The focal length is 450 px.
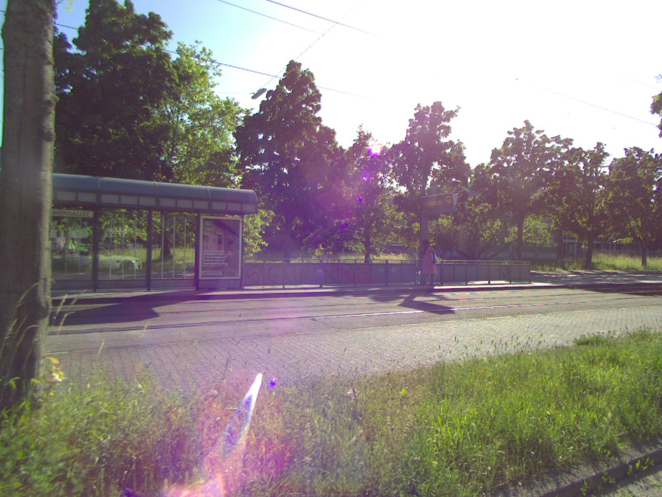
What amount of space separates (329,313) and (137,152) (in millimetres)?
17375

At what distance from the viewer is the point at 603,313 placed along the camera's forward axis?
9.69 metres

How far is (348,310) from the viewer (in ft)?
33.3

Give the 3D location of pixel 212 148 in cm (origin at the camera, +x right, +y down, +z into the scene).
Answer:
(-749, -604, 2832)

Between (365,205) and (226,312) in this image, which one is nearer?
(226,312)

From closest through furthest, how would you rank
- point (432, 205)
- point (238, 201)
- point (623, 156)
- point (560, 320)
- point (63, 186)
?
point (560, 320) → point (63, 186) → point (238, 201) → point (432, 205) → point (623, 156)

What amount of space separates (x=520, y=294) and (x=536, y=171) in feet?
92.9

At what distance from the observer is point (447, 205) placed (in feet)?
55.0

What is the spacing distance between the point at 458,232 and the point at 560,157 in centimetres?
1174

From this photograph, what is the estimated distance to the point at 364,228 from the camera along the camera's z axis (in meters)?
37.7

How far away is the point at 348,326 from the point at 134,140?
1926 centimetres

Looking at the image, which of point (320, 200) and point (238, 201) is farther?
point (320, 200)

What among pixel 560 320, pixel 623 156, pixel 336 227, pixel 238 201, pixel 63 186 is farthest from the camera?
pixel 623 156

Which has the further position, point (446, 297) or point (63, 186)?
point (446, 297)

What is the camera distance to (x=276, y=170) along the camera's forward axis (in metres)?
31.0

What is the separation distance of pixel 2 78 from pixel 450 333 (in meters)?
6.26

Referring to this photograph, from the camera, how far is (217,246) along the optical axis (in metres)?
13.9

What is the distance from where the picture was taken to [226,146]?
1154 inches

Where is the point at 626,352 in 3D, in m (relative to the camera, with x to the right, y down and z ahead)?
(3.62, 1.22, 5.51)

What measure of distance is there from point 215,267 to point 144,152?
12139 millimetres

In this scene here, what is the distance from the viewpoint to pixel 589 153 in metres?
46.0

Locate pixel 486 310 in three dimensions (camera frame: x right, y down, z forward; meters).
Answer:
(3.69, 1.41, 10.70)

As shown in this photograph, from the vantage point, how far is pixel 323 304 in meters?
11.1
